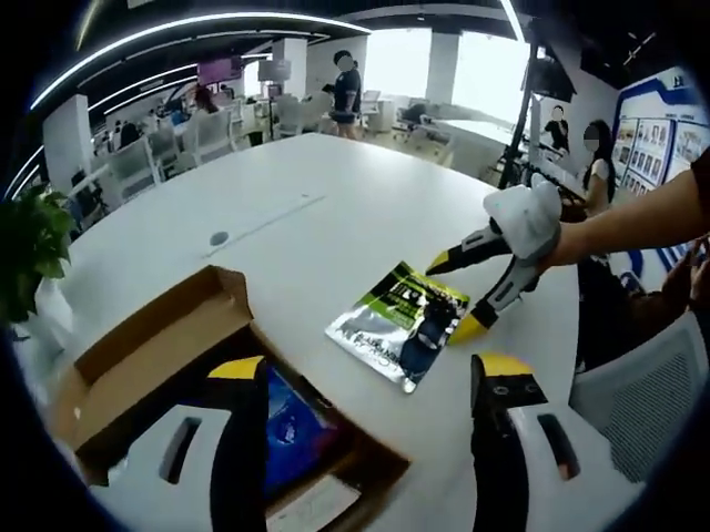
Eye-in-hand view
Q: What's the depth to pixel (436,387)?
Options: 1.2 feet | 3.3 feet | 2.0 feet | 0.7 feet
A: 0.7 feet
Q: Can you estimate how far pixel (406,137) is from pixel (436,387)?
Options: 23.2 feet | 14.5 feet | 9.1 feet
A: 14.5 feet
Q: Say how far pixel (458,145) is from pixel (373,401).
Options: 11.8 feet | 7.6 feet
A: 7.6 feet
Q: Compute the depth of pixel (448,98) in camera coordinates.
Options: 11.7 feet | 24.6 feet
A: 11.7 feet
